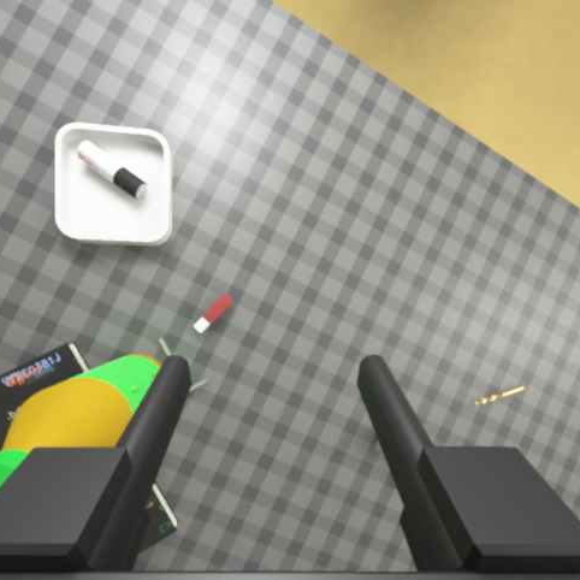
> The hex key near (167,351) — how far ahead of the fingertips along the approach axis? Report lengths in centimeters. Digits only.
20.4
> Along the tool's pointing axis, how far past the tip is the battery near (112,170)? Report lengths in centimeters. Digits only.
26.4
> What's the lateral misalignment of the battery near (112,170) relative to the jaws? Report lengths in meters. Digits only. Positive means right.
-0.169
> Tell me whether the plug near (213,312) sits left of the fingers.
yes
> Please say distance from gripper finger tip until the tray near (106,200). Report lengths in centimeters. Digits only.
33.0
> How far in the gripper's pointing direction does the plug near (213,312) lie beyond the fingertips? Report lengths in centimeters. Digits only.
22.4
